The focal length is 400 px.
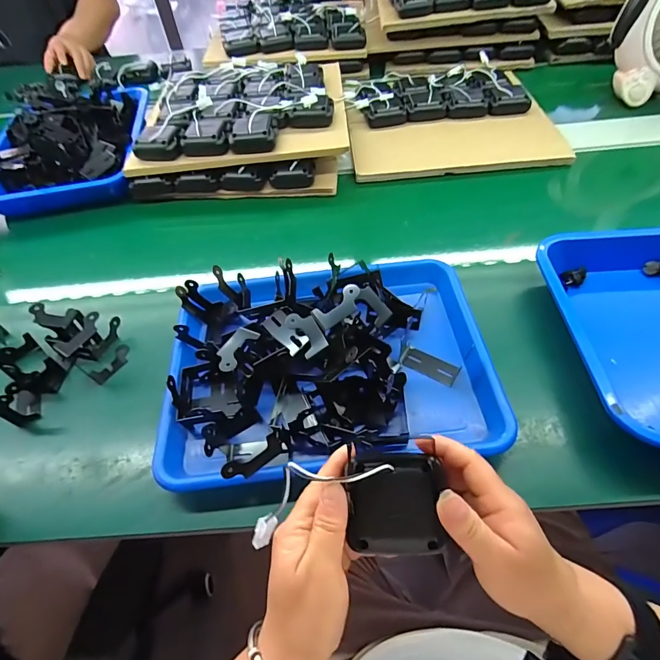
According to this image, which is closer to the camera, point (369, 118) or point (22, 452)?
point (22, 452)

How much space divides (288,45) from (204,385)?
2.583ft

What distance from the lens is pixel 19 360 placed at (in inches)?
18.03

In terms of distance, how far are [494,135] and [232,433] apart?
2.176 ft

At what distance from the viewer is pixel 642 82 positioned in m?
0.708

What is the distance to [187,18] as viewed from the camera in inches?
81.18

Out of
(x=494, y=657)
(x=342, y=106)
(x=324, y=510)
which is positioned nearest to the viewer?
(x=324, y=510)

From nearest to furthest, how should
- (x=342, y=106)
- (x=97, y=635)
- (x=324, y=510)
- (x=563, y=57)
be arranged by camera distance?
1. (x=324, y=510)
2. (x=97, y=635)
3. (x=342, y=106)
4. (x=563, y=57)

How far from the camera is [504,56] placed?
87.1 centimetres

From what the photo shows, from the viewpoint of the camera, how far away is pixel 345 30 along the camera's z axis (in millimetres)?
851

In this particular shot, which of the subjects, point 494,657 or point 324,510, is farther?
point 494,657

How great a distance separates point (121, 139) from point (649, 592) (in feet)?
4.743

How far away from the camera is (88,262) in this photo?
60.0cm

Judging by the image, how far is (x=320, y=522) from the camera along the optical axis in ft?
0.852

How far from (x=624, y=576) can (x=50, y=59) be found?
1836 mm

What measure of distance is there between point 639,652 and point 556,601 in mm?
57

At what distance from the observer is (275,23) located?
2.846 feet

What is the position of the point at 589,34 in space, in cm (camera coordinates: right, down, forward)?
(54.8, -62.5, 84.3)

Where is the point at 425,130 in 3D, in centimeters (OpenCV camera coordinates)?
(17.2, -35.9, 72.0)

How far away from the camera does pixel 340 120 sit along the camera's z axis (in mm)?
657

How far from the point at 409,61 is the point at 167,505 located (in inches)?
38.82

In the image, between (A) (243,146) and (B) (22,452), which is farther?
(A) (243,146)

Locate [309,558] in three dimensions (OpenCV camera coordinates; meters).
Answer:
(-0.013, 0.142, 0.247)
